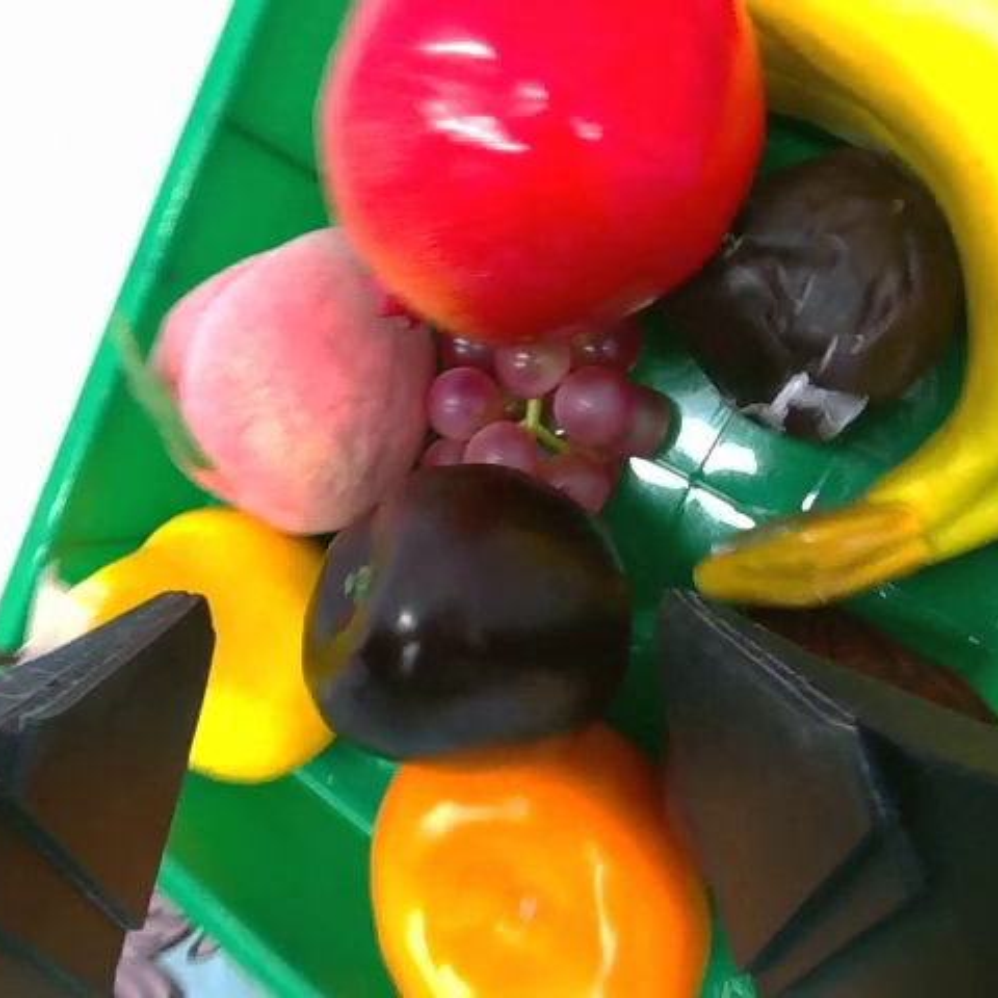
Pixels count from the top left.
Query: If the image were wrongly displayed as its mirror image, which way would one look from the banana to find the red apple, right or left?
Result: Right.
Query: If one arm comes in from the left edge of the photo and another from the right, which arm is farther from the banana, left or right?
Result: Left.
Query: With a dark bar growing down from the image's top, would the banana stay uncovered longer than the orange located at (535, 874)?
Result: No.
